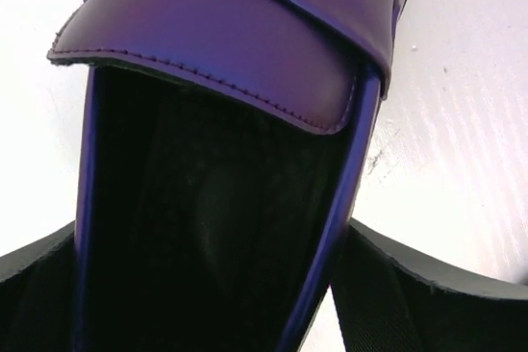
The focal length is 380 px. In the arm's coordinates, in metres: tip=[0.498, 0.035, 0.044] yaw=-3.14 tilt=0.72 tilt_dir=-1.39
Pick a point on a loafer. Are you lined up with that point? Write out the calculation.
Loafer: at (230, 14)
Spot straight below the gripper: (213, 212)
Offset right in the picture ≈ 0.014 m
Offset up in the picture ≈ 0.062 m
Picture right, in the arm's axes = (cos(yaw), sin(yaw)) = (cos(-3.14), sin(-3.14)) = (-1.000, -0.002)
Picture up, in the arm's axes = (-sin(yaw), cos(yaw)) = (0.002, -1.000)
Move = offset right × picture right + offset up × picture up = 0.014 × (-1.000, -0.002) + 0.062 × (0.002, -1.000) = (-0.014, -0.062) m
New position = tip + move = (0.498, 0.035) + (-0.014, -0.062) = (0.484, -0.027) m
Length of the move = √((-0.014)² + (-0.062)²) = 0.064 m
Lined up (within 0.02 m)? 0.064 ≥ 0.02, so no
